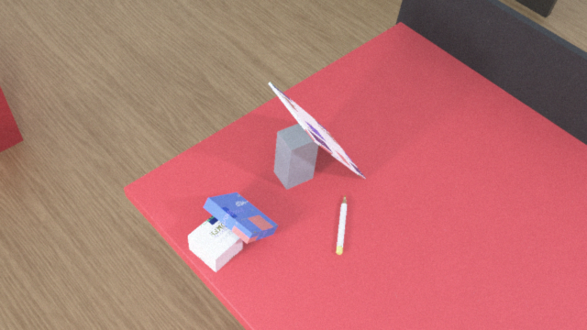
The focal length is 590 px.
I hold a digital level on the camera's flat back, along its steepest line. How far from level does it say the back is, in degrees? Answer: 39 deg
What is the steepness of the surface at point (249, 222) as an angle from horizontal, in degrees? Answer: 37 deg
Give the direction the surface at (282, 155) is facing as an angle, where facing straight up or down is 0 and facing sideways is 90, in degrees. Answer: 90 deg
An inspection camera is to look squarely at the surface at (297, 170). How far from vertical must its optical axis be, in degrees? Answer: 90 deg
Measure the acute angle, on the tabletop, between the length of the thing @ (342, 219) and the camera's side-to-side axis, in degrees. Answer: 82 deg
